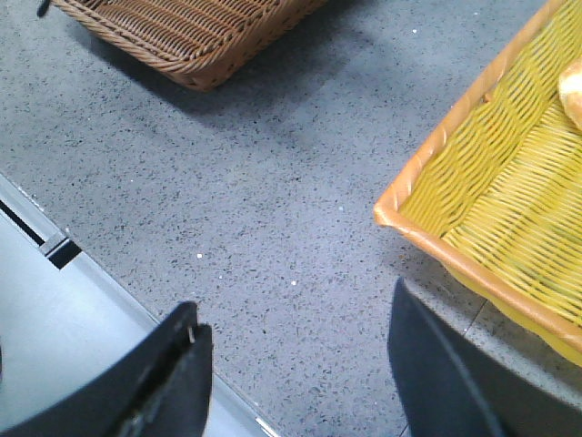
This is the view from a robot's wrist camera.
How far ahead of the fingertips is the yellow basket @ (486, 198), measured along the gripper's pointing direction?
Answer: 21.7 cm
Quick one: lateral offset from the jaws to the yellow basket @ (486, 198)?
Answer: 14.1 cm right
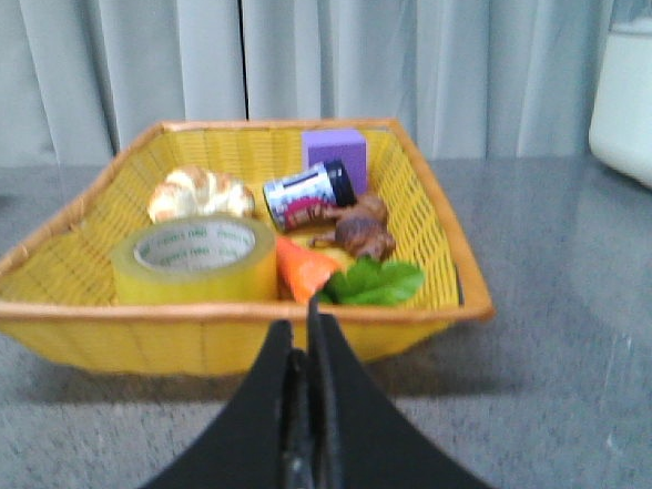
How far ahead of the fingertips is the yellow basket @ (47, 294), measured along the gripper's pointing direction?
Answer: 21.0 cm
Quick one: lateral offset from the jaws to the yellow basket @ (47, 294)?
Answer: 16.2 cm left
